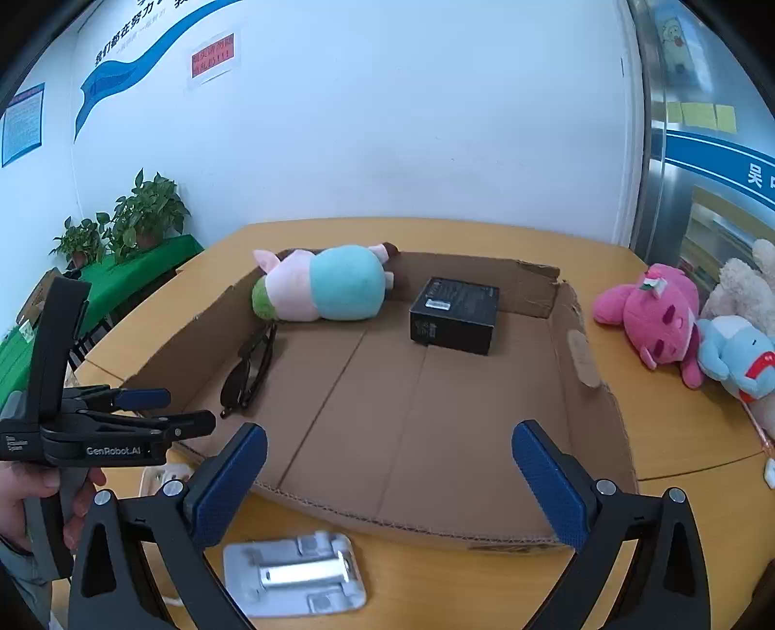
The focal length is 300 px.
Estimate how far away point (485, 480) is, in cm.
21.7
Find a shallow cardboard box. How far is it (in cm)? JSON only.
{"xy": [557, 291], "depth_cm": 36.5}
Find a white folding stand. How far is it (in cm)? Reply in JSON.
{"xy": [296, 577], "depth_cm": 14.5}
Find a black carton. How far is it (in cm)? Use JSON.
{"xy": [456, 315], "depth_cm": 32.8}
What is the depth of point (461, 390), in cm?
30.0
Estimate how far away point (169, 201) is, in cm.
85.0
